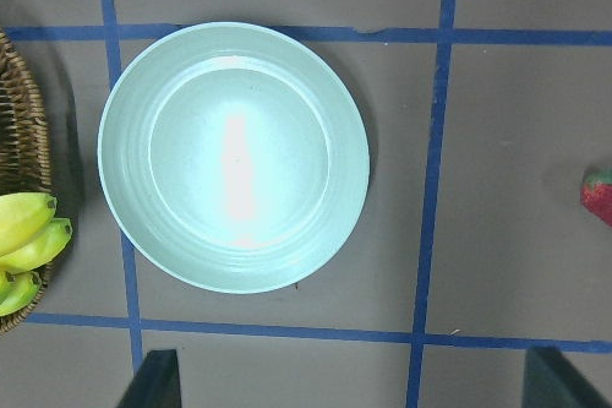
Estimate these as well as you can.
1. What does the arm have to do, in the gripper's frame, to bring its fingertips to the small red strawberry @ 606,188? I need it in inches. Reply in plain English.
Looks like 7.4 inches to the right, 0.4 inches up and 9.8 inches forward.
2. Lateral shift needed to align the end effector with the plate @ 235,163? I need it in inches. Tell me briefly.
Around 2.9 inches to the left.
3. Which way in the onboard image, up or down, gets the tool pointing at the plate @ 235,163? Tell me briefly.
Up from the camera's view.
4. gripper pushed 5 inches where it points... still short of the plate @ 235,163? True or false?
True.
